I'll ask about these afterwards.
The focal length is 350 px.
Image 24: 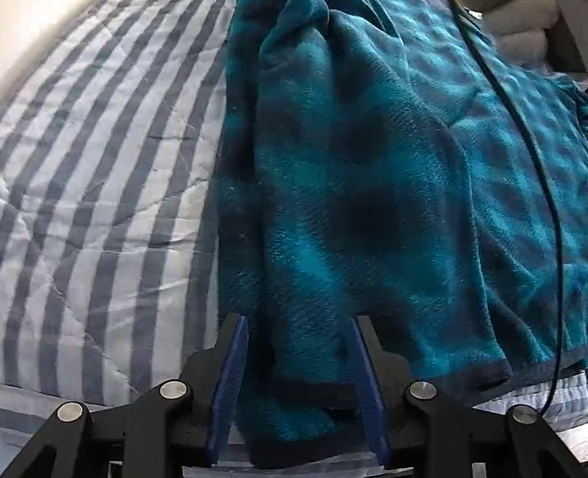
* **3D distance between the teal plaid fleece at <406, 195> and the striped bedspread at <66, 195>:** 16.6 cm.
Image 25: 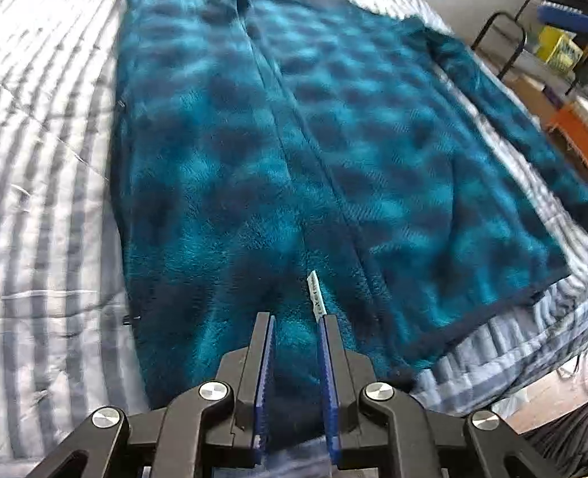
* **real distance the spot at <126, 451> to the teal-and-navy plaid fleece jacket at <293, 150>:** 21.1 cm.
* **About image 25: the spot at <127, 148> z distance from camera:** 20.7 cm.
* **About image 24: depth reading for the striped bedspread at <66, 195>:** 14.1 cm.
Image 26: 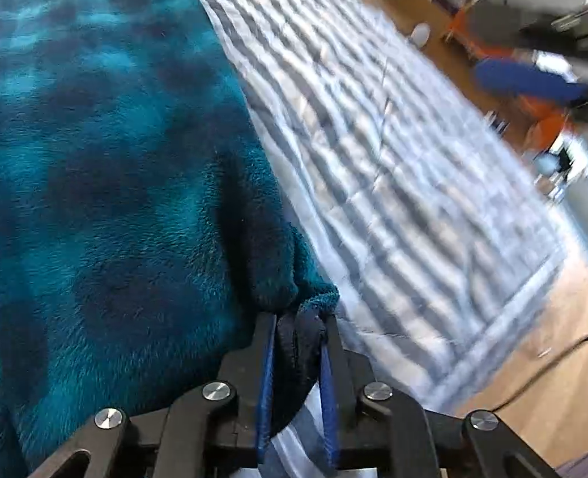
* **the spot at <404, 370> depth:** 15.8 cm.
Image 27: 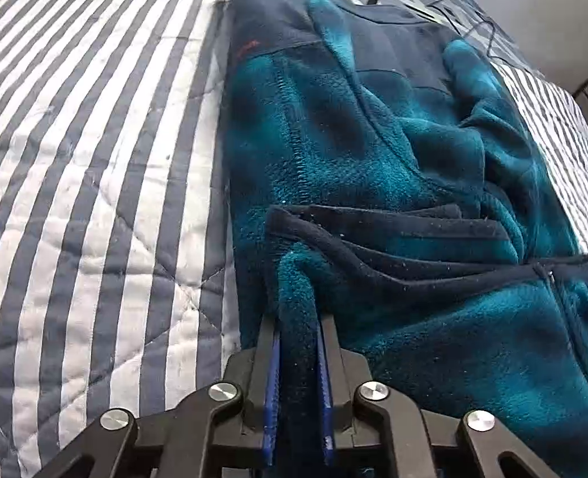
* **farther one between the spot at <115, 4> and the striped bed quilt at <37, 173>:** The spot at <115, 4>.
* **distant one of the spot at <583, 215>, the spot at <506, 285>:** The spot at <583, 215>.
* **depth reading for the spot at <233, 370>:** 9.2 cm.
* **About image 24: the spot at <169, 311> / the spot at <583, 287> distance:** 31.3 cm.
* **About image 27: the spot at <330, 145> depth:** 16.2 cm.
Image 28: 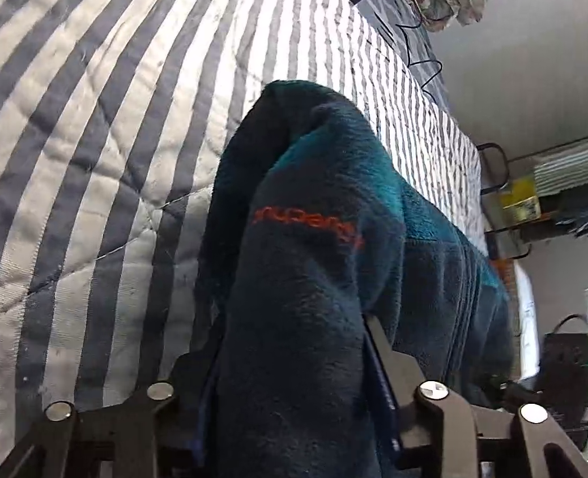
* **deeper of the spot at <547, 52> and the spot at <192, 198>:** The spot at <547, 52>.
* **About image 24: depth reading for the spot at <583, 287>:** 21.9 cm.
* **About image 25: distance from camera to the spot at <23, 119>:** 20.7 cm.
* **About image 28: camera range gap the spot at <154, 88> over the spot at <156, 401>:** 9.7 cm.
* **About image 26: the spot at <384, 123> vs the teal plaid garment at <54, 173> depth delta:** 11.8 cm.
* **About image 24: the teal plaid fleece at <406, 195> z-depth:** 16.3 cm.
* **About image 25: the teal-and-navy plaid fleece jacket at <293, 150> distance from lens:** 23.7 cm.
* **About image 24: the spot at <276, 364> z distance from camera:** 12.9 cm.
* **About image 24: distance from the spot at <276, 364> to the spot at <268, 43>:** 20.1 cm.
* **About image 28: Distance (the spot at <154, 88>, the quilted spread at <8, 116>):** 8.3 cm.
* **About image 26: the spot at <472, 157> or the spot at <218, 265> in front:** The spot at <218, 265>.
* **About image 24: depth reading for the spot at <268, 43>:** 21.2 cm.
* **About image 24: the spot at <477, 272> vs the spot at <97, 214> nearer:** The spot at <97, 214>.
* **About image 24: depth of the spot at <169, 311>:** 13.6 cm.
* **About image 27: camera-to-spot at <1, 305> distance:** 11.0 cm.
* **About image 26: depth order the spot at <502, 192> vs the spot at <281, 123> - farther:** The spot at <502, 192>.
